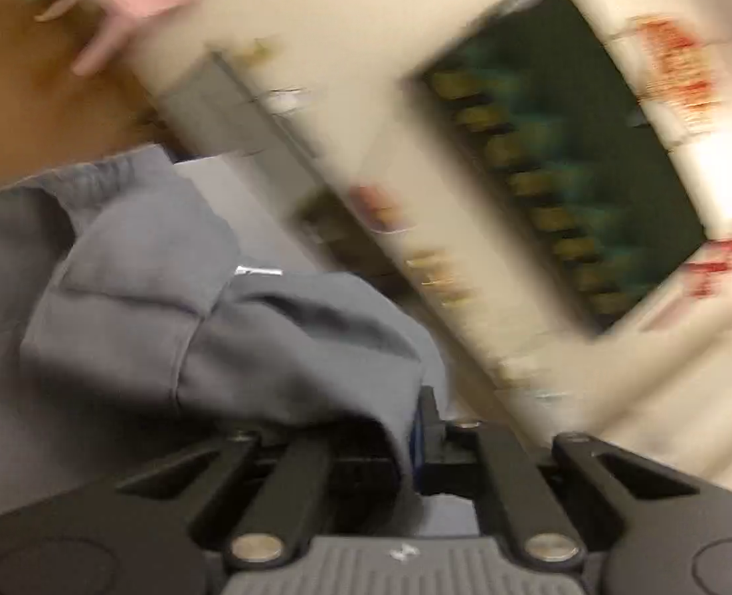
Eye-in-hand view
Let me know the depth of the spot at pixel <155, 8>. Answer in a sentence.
In camera coordinates, the spot at pixel <155, 8> has a depth of 1.43m.
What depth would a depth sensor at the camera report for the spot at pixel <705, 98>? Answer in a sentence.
From the lens, the spot at pixel <705, 98> is about 1.68m away.
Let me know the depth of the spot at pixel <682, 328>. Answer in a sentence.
The spot at pixel <682, 328> appears at a camera distance of 2.08m.
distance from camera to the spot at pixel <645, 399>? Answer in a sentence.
The z-distance from the camera to the spot at pixel <645, 399> is 2.22m.
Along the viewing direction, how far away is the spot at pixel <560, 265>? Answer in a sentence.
By my estimate, the spot at pixel <560, 265> is 1.91m from the camera.
